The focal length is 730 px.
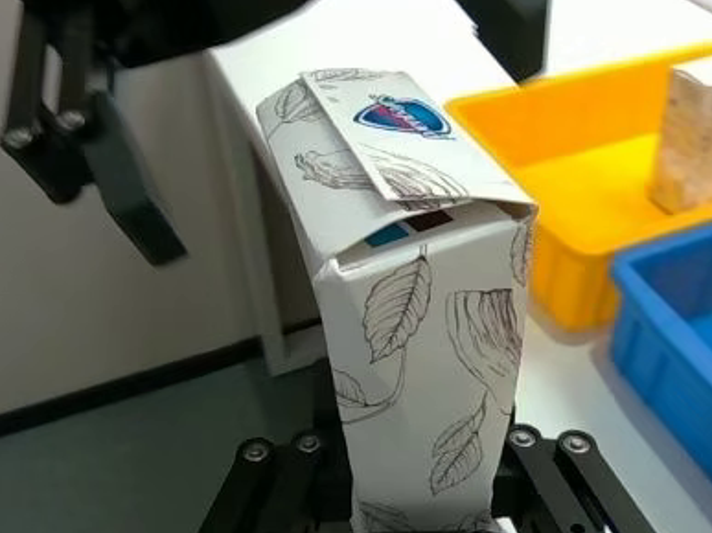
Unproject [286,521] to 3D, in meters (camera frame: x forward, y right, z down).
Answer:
(0.135, -0.013, 0.048)

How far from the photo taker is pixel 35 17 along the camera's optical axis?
0.514ft

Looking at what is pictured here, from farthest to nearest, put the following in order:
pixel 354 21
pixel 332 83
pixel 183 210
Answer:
pixel 183 210 → pixel 354 21 → pixel 332 83

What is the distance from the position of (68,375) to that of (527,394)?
956mm

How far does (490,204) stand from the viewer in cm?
10.9

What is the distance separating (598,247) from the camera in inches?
15.30

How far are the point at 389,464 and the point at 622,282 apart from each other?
0.911 ft

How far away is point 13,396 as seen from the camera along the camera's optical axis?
1.17m

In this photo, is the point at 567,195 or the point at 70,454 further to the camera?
the point at 70,454

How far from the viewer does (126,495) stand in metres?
1.09

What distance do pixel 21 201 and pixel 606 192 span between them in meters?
0.75

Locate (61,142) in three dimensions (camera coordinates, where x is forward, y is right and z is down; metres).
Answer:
(0.145, -0.058, -0.024)

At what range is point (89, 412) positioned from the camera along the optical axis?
3.962 feet

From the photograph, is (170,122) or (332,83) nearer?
(332,83)

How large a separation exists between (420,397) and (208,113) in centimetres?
90.2

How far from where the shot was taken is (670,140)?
0.48m

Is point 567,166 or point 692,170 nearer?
point 692,170

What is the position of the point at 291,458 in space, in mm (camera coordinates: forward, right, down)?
(148, -13, 40)

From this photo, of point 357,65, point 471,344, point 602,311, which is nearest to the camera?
point 471,344

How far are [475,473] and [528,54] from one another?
0.282 ft

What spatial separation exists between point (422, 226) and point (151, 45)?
9.2 centimetres

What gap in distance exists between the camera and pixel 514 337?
0.12m

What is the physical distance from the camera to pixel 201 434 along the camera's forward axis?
45.17 inches
